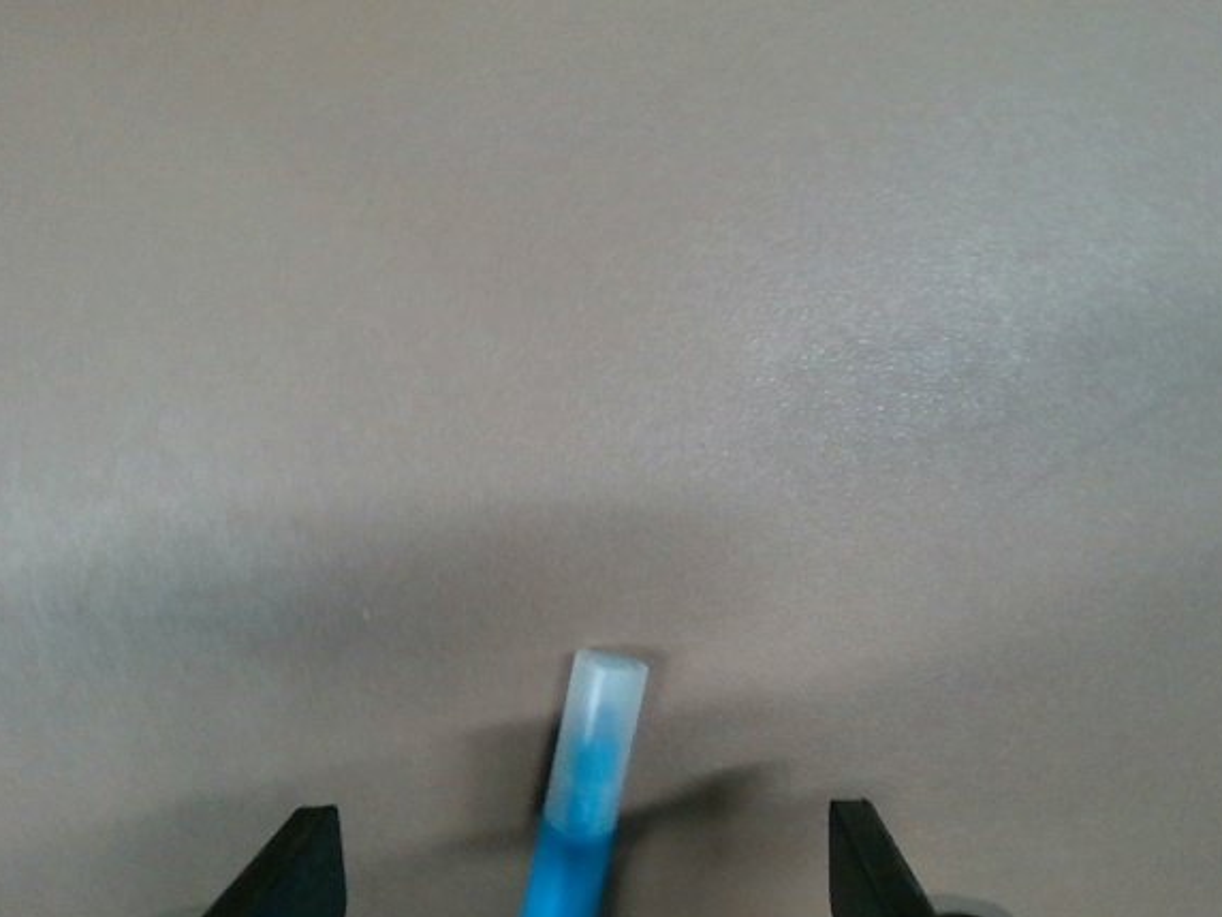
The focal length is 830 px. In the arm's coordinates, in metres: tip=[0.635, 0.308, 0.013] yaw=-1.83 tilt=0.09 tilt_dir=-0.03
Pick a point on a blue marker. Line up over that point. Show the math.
Blue marker: pixel (562, 903)
Where the gripper would land: (589, 805)
Error right in the picture ≈ -0.006 m
Error up in the picture ≈ -0.021 m
Picture right, in the arm's axes = (cos(yaw), sin(yaw)) = (cos(-1.83), sin(-1.83)) = (-0.256, -0.967)
Picture up, in the arm's axes = (-sin(yaw), cos(yaw)) = (0.967, -0.256)
Move = error right × picture right + error up × picture up = -0.006 × (-0.256, -0.967) + (-0.021) × (0.967, -0.256) = (-0.019, 0.011) m
Target = tip + move = (0.635, 0.308) + (-0.019, 0.011) = (0.616, 0.319) m
Length of the move = √((-0.019)² + 0.011²) = 0.022 m
Lined up to begin with (within 0.02 m)? 0.022 ≥ 0.02, so no
